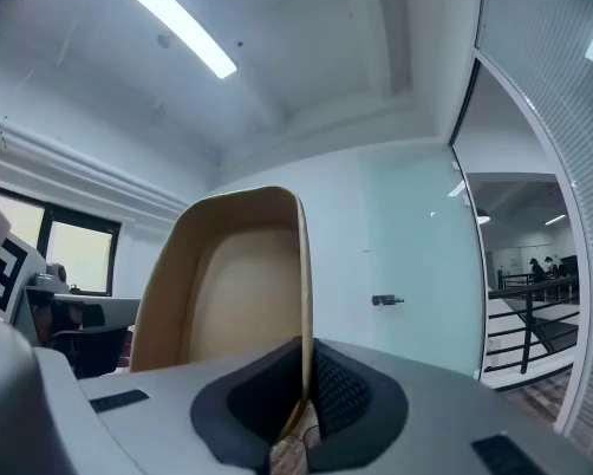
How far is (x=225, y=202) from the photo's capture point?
160 mm

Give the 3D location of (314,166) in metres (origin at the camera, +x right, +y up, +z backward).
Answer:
(0.209, 0.836, -2.011)

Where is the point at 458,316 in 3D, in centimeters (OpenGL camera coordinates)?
(127.8, -60.6, -102.7)

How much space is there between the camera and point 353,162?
182.0cm

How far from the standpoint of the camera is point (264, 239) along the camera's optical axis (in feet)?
0.56

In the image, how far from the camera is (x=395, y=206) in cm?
145.4

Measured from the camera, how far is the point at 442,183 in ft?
4.32

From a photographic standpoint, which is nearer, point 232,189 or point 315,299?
point 315,299

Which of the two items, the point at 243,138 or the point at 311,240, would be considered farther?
the point at 243,138

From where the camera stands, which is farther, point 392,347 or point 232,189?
point 232,189

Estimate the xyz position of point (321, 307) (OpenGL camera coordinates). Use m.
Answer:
(0.237, -0.662, -1.596)

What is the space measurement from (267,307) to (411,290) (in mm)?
1490

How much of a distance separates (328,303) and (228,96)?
2928 mm

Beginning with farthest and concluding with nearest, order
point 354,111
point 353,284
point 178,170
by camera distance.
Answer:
point 178,170 > point 354,111 > point 353,284

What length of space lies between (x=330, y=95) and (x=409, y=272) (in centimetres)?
260.5

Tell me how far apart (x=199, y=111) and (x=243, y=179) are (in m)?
1.30

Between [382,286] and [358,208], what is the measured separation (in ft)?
2.53

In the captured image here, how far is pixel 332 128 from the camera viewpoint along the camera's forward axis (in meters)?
2.22

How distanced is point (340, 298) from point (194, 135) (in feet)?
10.74

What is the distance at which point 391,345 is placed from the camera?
1.18 m

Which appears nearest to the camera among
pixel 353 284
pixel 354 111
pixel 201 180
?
pixel 353 284

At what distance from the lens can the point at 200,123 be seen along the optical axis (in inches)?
94.39

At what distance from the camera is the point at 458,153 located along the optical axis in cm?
130.3
